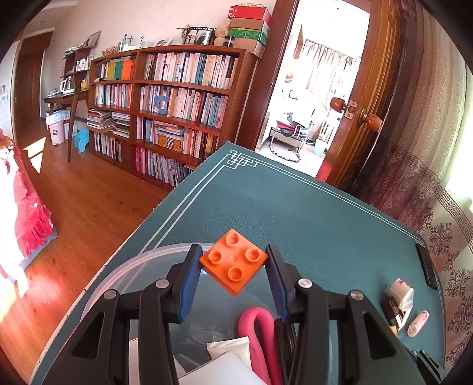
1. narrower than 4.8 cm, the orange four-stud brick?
yes
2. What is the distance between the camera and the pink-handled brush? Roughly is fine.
roughly 14 cm
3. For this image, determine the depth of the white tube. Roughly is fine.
roughly 12 cm
